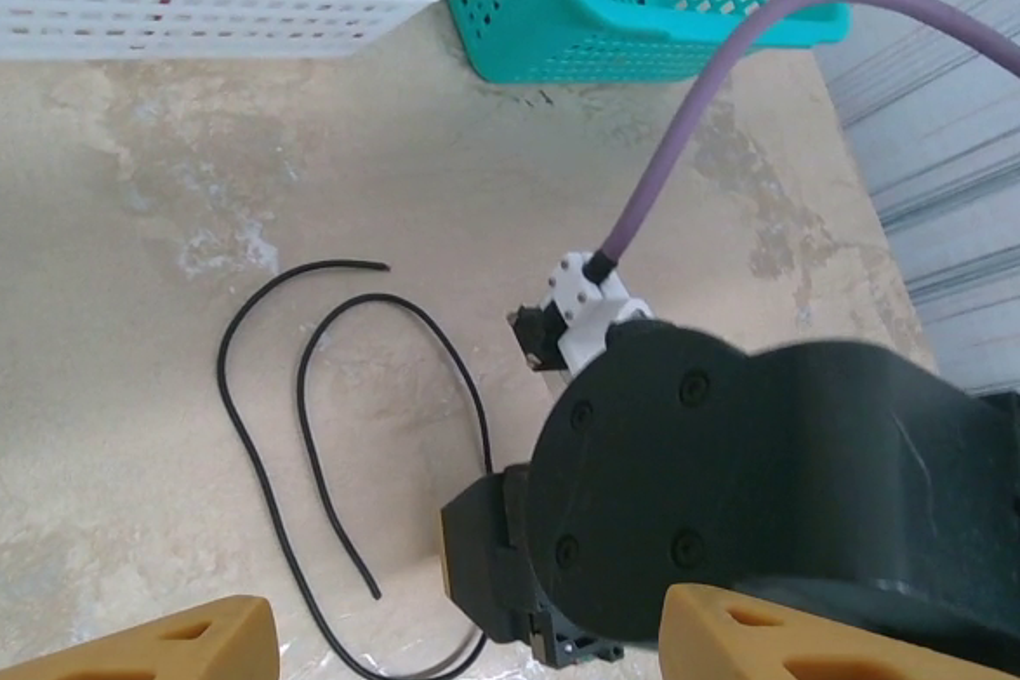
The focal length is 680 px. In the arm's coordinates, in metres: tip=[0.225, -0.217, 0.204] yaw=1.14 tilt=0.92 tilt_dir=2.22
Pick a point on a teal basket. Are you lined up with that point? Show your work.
Teal basket: at (628, 20)
Spot straight below the gripper: (187, 604)
Gap right in the image: about 0.131 m
Gap up in the image: about 0.245 m
Image right, in the arm's axes = (cos(yaw), sin(yaw)) = (cos(1.14), sin(1.14)) = (0.418, 0.909)
Image up, in the arm's axes = (-sin(yaw), cos(yaw)) = (-0.909, 0.418)
Move = gap right * image right + gap up * image up = 0.131 * (0.418, 0.909) + 0.245 * (-0.909, 0.418) = (-0.168, 0.221) m
Target = tip + move = (0.225, -0.217) + (-0.168, 0.221) = (0.057, 0.004) m
Distance to move = sqrt((-0.168)^2 + 0.221^2) = 0.278 m
Lined up (within 0.02 m)? 0.278 >= 0.02, so no
